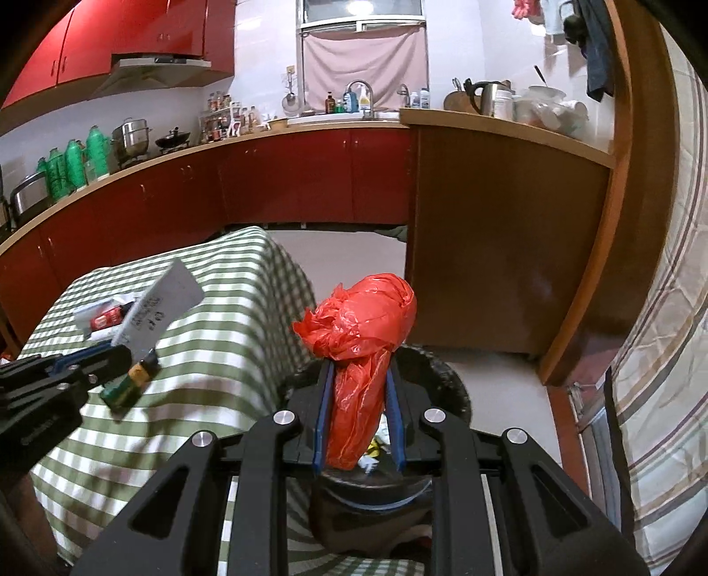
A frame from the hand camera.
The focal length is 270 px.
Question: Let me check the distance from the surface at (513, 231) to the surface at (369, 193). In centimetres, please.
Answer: Around 124.2 cm.

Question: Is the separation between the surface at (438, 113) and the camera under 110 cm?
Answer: yes

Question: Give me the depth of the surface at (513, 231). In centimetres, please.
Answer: 60.1 cm, roughly.

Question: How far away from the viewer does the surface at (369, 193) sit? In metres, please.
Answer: Its depth is about 1.686 m.

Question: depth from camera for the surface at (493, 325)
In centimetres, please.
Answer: Roughly 78.8 cm.

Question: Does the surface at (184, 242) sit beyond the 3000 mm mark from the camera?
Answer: no

